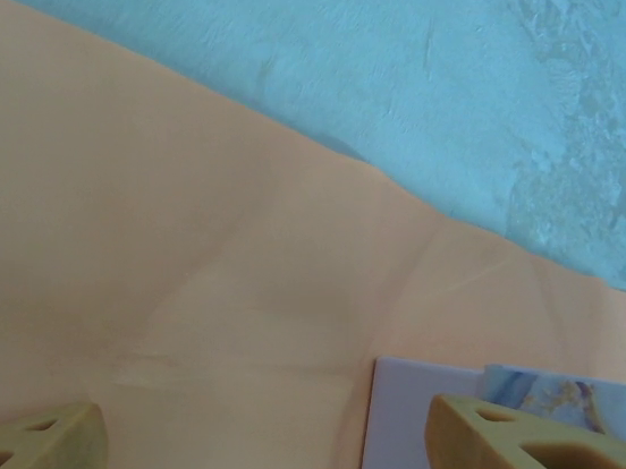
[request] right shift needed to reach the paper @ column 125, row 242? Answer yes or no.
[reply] no
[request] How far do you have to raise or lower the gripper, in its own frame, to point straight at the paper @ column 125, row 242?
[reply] 3.0 centimetres up
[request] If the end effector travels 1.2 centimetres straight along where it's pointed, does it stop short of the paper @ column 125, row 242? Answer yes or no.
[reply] yes
